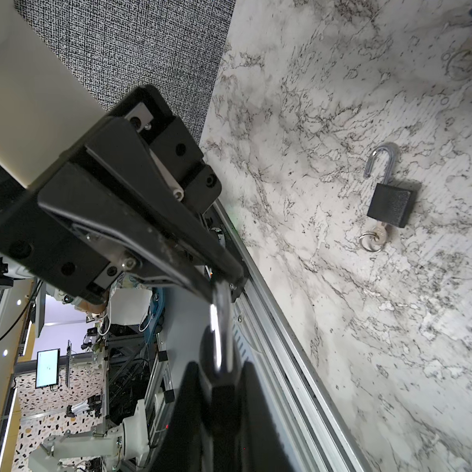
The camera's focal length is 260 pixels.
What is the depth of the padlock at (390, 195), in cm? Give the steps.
Physical size ≈ 6.8 cm
Endpoints: (385, 143), (393, 225)
Apparent size = √((393 - 385)² + (225 - 143)²) = 82 px
Distance = focal length × physical size / apparent size = 260 × 6.8 / 82 = 21.6 cm
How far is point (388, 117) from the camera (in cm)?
23.1
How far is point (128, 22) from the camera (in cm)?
52.8
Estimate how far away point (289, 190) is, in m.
0.34
